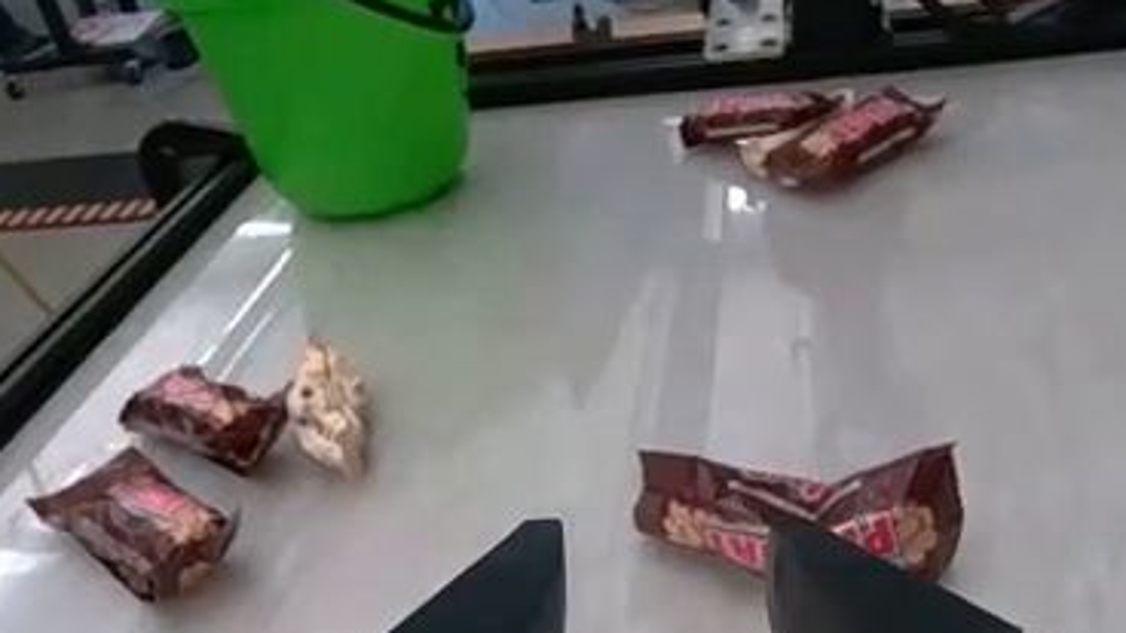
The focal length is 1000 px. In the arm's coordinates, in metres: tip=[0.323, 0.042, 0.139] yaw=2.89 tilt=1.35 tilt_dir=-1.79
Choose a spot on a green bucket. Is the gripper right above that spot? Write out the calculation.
Green bucket: pixel (319, 4)
Where the gripper would land: below the image
Gap right in the image ~ -0.132 m
Gap up in the image ~ 0.397 m
Image right, in the arm's axes = (cos(yaw), sin(yaw)) = (cos(2.89), sin(2.89)) = (-0.969, 0.249)
Image up, in the arm's axes = (-sin(yaw), cos(yaw)) = (-0.249, -0.969)
Move = gap right * image right + gap up * image up = -0.132 * (-0.969, 0.249) + 0.397 * (-0.249, -0.969) = (0.029, -0.418) m
Target = tip + move = (0.323, 0.042) + (0.029, -0.418) = (0.352, -0.376) m
Length of the move = sqrt(0.029**2 + (-0.418)**2) = 0.419 m
Lined up (within 0.02 m)? 0.419 >= 0.02, so no
